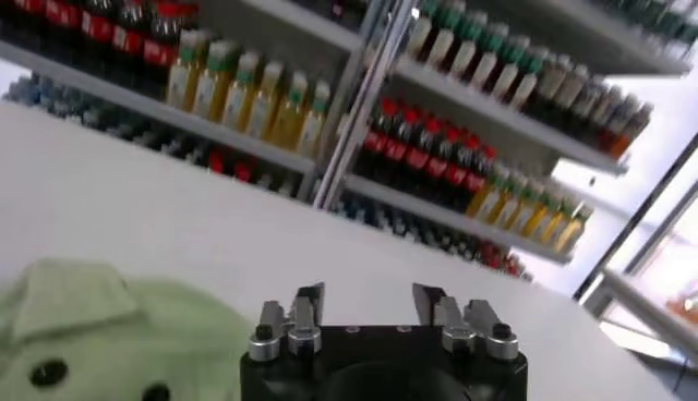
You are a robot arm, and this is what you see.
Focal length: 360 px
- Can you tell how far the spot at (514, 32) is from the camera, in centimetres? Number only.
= 127.5
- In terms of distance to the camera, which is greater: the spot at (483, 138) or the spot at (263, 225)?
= spot at (483, 138)
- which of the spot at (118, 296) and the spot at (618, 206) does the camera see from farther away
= spot at (618, 206)
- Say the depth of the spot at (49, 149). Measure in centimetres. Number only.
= 41.8
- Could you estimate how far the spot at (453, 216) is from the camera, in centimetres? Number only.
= 115.2
